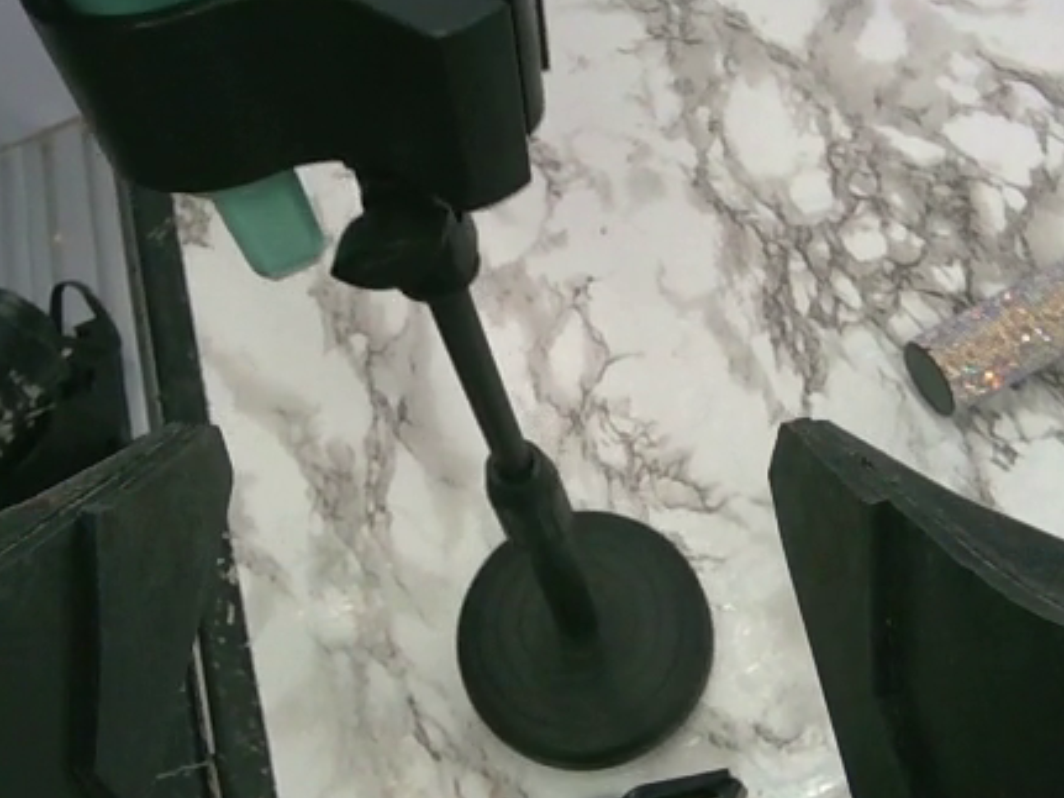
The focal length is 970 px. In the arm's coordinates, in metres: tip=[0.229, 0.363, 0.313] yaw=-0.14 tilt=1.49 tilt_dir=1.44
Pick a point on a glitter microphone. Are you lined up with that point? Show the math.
Glitter microphone: at (1020, 329)
Spot straight below the gripper: (644, 785)
Offset right in the image: about 0.183 m
Offset up in the image: about 0.170 m
Image right, in the arm's axes = (cos(yaw), sin(yaw)) = (cos(-0.14), sin(-0.14)) = (0.990, -0.140)
Image up, in the arm's axes = (-sin(yaw), cos(yaw)) = (0.140, 0.990)
Move = offset right * image right + offset up * image up = 0.183 * (0.990, -0.140) + 0.170 * (0.140, 0.990) = (0.205, 0.143) m
New position = tip + move = (0.229, 0.363) + (0.205, 0.143) = (0.434, 0.506) m
Distance to move = sqrt(0.205^2 + 0.143^2) = 0.250 m
Lined up (within 0.02 m)? 0.250 >= 0.02, so no
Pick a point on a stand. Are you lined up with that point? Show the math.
Stand: at (583, 618)
Spot straight below the gripper: (644, 785)
Offset right in the image: about -0.018 m
Offset up in the image: about 0.058 m
Image right, in the arm's axes = (cos(yaw), sin(yaw)) = (cos(-0.14), sin(-0.14)) = (0.990, -0.140)
Image up, in the arm's axes = (-sin(yaw), cos(yaw)) = (0.140, 0.990)
Move = offset right * image right + offset up * image up = -0.018 * (0.990, -0.140) + 0.058 * (0.140, 0.990) = (-0.010, 0.060) m
New position = tip + move = (0.229, 0.363) + (-0.010, 0.060) = (0.219, 0.423) m
Distance to move = sqrt((-0.010)^2 + 0.060^2) = 0.061 m
Lined up (within 0.02 m)? 0.061 >= 0.02, so no
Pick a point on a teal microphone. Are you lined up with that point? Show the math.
Teal microphone: at (270, 213)
Spot straight below the gripper: (644, 785)
Offset right in the image: about -0.054 m
Offset up in the image: about 0.069 m
Image right, in the arm's axes = (cos(yaw), sin(yaw)) = (cos(-0.14), sin(-0.14)) = (0.990, -0.140)
Image up, in the arm's axes = (-sin(yaw), cos(yaw)) = (0.140, 0.990)
Move = offset right * image right + offset up * image up = -0.054 * (0.990, -0.140) + 0.069 * (0.140, 0.990) = (-0.044, 0.076) m
New position = tip + move = (0.229, 0.363) + (-0.044, 0.076) = (0.185, 0.439) m
Distance to move = sqrt((-0.044)^2 + 0.076^2) = 0.088 m
Lined up (within 0.02 m)? 0.088 >= 0.02, so no
